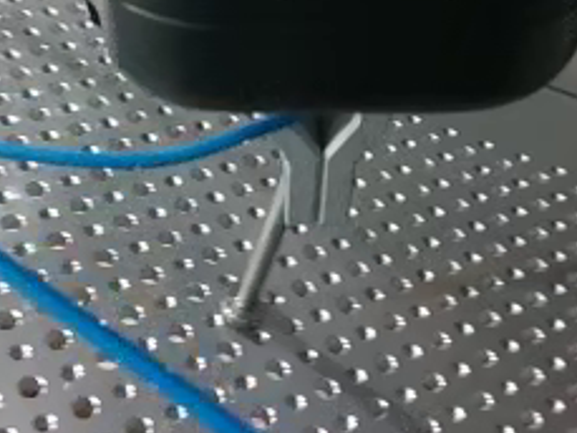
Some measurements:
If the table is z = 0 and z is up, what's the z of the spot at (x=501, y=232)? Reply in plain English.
It's 0.0 cm up.
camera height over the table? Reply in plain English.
The camera is at 26.0 cm.
